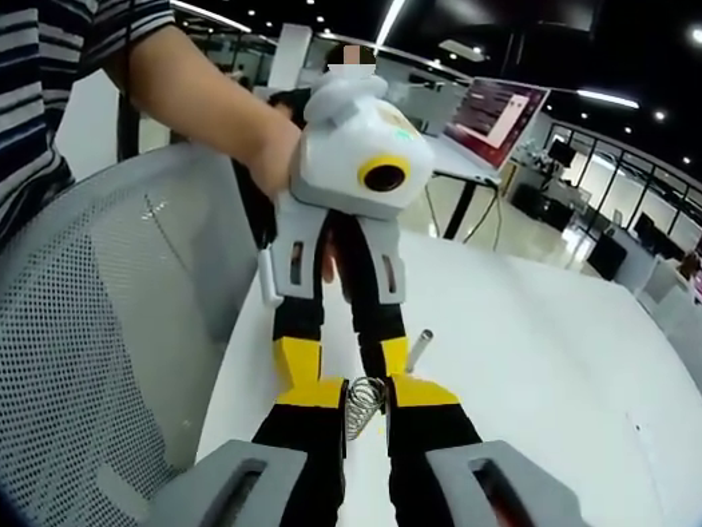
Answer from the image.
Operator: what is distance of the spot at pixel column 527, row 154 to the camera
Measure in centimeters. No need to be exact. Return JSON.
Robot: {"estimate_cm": 403}
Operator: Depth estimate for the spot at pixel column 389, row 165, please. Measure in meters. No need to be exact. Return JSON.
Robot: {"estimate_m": 0.14}
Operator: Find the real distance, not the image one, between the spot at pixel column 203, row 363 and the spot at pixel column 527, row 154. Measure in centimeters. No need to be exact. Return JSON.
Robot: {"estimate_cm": 537}
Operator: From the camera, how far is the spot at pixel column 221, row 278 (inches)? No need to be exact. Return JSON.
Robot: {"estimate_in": 12}
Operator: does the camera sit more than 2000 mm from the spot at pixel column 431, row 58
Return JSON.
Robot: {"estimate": true}
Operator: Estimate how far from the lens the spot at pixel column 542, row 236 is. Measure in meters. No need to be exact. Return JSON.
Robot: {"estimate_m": 3.53}
